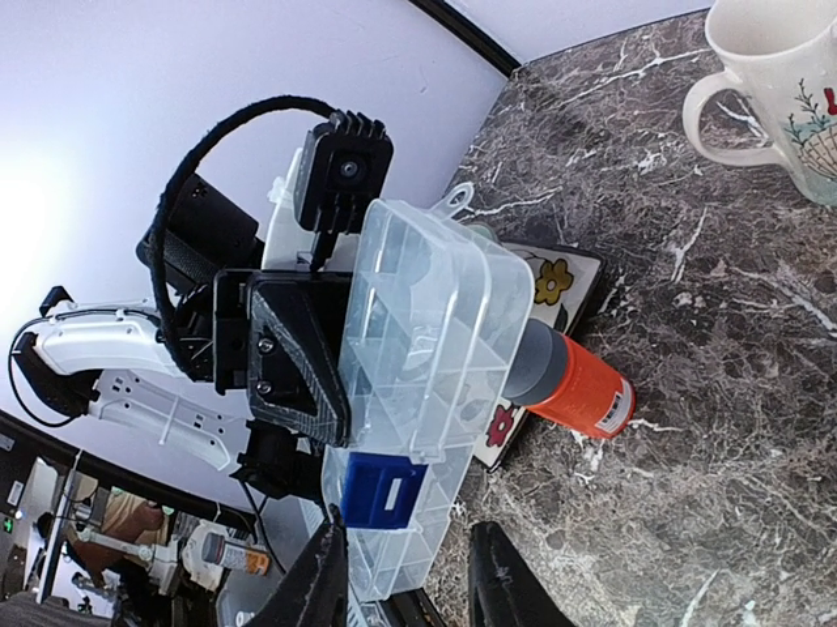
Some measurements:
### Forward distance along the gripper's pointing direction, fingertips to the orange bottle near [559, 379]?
Approximately 14.3 centimetres.

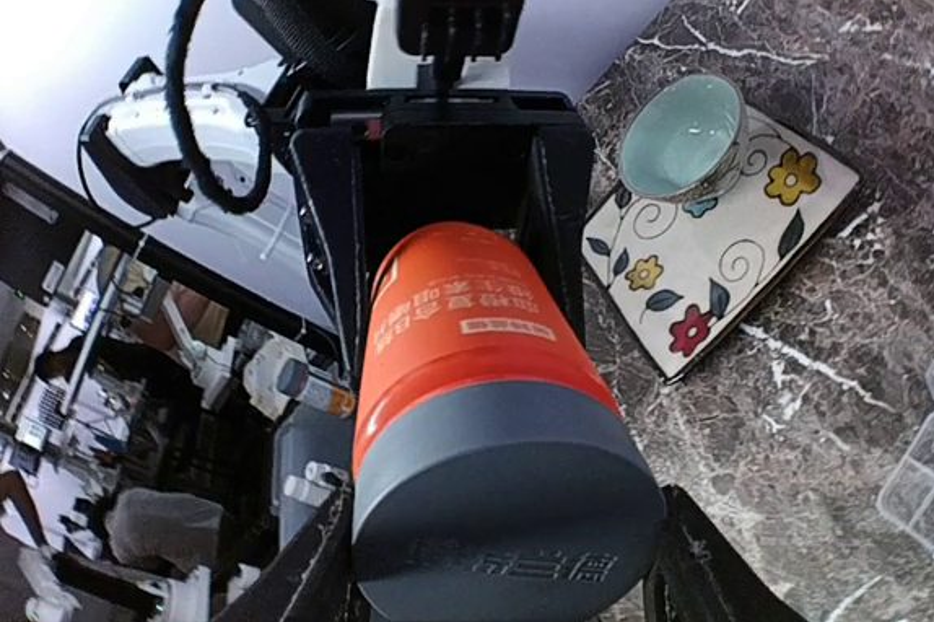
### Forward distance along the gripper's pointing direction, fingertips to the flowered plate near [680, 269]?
Approximately 31.7 centimetres.

